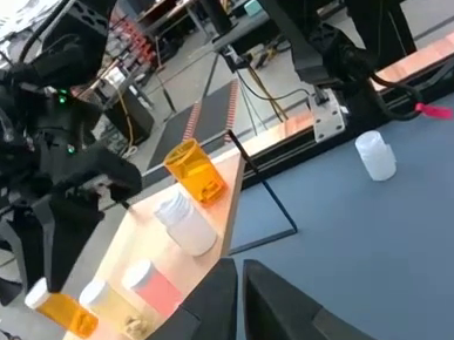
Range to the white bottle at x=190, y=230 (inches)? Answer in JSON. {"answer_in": 13.6}
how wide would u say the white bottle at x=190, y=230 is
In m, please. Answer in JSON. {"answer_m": 0.033}
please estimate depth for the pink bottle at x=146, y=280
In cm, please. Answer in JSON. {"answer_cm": 27.4}
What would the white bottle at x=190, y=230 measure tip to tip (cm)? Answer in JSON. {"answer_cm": 5.9}
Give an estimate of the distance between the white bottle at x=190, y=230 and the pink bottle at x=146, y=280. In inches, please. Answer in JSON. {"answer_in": 3.3}
